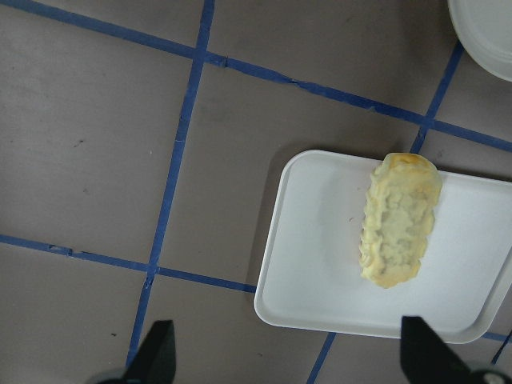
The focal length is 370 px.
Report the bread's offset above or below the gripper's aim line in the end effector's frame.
up by 3.3 centimeters

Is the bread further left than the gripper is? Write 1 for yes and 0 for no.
0

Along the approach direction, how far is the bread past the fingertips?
19.5 centimeters

